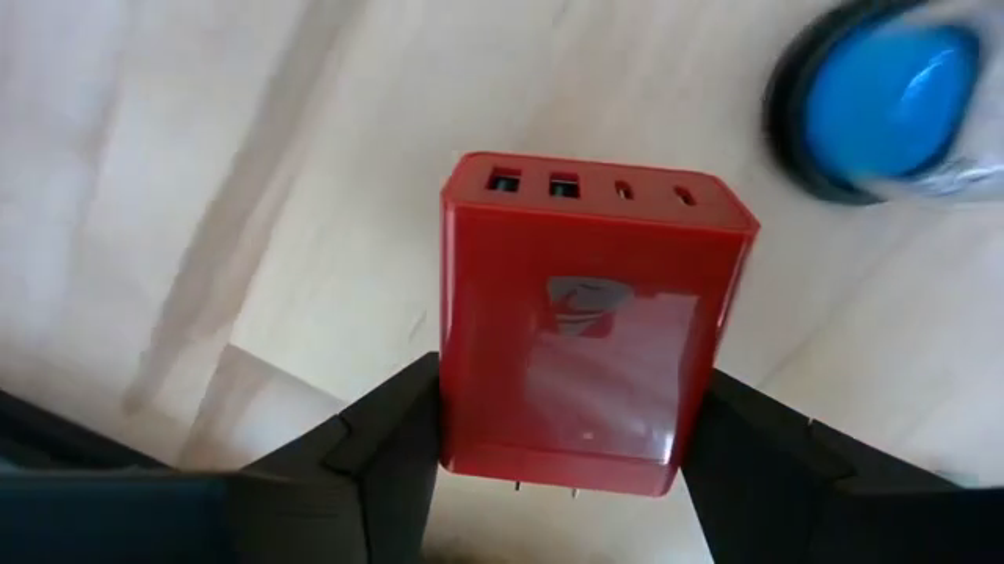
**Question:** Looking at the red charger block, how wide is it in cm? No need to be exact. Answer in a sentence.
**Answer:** The red charger block is approximately 4 centimetres in width.

